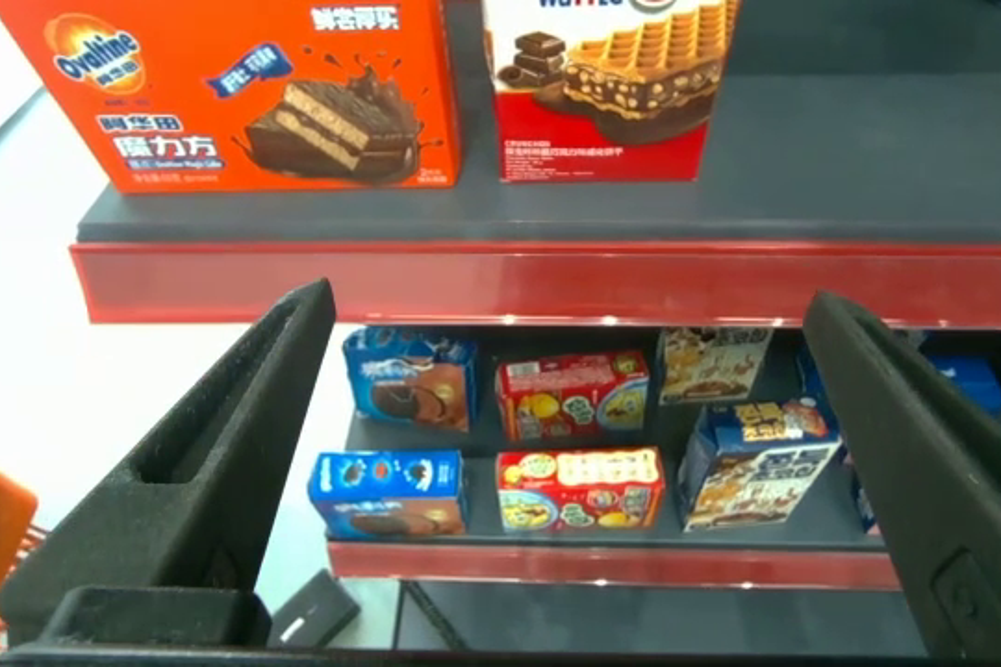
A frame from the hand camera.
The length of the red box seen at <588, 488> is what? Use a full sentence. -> From one end to the other, the red box seen at <588, 488> is roughly 14.0 centimetres.
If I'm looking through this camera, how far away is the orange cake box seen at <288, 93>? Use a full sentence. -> The orange cake box seen at <288, 93> sits 25.9 centimetres from the camera.
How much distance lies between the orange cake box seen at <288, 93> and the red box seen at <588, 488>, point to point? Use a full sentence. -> The Euclidean distance from the orange cake box seen at <288, 93> to the red box seen at <588, 488> measures 39.1 centimetres.
